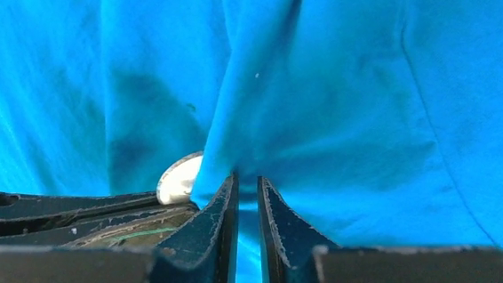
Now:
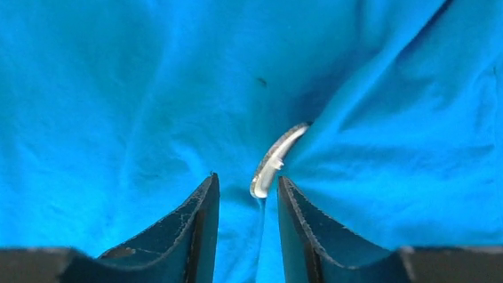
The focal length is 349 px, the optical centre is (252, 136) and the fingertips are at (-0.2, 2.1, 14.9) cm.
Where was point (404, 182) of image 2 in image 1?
[341, 196]
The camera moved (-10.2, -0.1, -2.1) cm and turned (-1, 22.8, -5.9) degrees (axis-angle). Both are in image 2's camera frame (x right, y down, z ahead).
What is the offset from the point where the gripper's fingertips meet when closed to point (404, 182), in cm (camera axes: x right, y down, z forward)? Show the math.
In image 1: (341, 196)
Lens distortion: small
With the camera's turn undone = (341, 196) rotated by (1, -22.8, 5.9) degrees = (194, 190)
Disparity in x = 194 - 404 = -210 px
Pixels from centre = 194 - 252 = -58 px
Depth = (focal length * move right - pixels from centre * move ahead) / disparity = (349 * (-10.2) - (-58) * (-2.1)) / (-210) = (-3559.8 - 121.8) / (-210) = -3681.6 / (-210) = 17.5 cm
Right of the camera = (x - centre x) * depth / focal length = (404 - 252) * 17.5 / 349 = 7.6 cm
Down from the camera = (y - centre y) * depth / focal length = (182 - 136) * 17.5 / 349 = 2.3 cm
Offset = (right, down, depth) - fingertips = (7.6, 2.3, 17.5) - (-0.2, 2.1, 14.9) = (7.8, 0.2, 2.6) cm
Between the fingers? no
